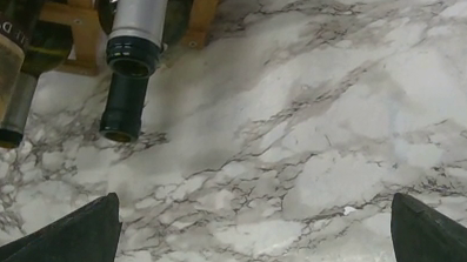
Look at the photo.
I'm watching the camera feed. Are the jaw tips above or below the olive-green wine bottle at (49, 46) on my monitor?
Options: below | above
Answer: below
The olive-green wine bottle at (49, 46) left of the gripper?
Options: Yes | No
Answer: Yes
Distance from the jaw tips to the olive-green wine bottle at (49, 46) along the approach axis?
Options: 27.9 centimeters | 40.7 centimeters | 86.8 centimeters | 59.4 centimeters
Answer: 27.9 centimeters
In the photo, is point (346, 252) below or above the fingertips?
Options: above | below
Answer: below
